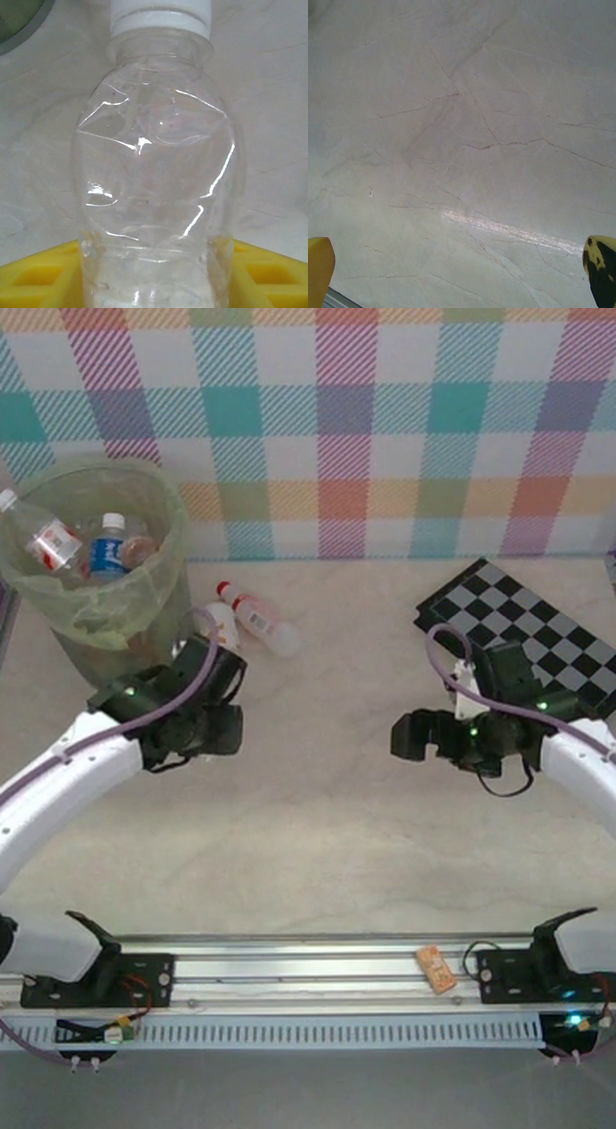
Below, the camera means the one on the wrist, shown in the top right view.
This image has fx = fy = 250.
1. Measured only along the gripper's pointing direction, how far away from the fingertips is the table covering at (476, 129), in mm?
Approximately 138 mm
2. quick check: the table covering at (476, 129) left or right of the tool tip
Right
